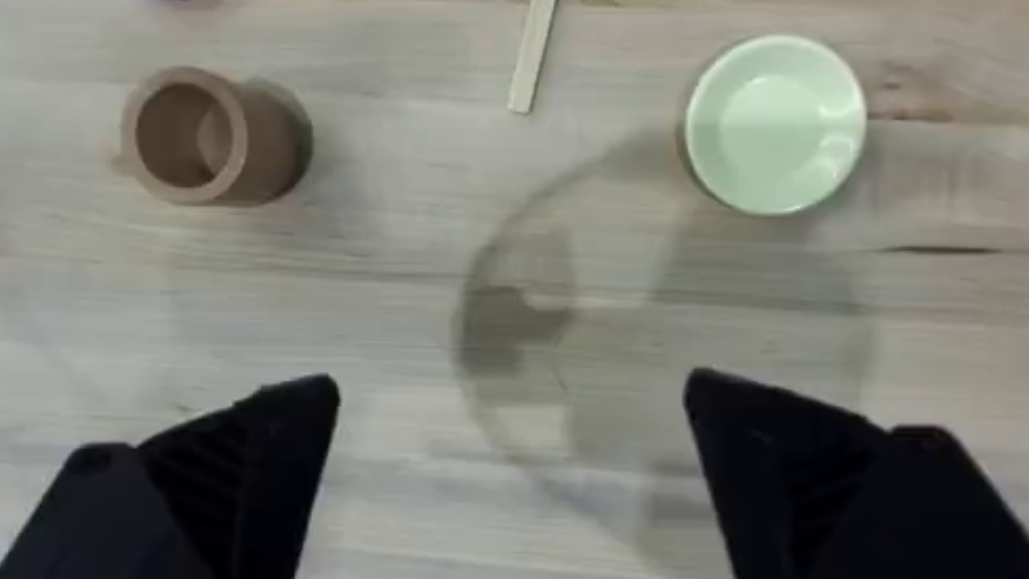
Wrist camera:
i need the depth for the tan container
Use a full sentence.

The picture puts the tan container at a depth of 32.9 centimeters.

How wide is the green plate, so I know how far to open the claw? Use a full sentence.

The green plate is roughly 7.9 centimeters across.

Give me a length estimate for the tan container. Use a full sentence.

Physically, the tan container is about 7.9 centimeters in length.

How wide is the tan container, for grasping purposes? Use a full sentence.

Width-wise, the tan container comes in at 5.4 centimeters.

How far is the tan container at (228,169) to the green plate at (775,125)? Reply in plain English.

Straight-line distance, the tan container at (228,169) to the green plate at (775,125): 24.5 centimeters.

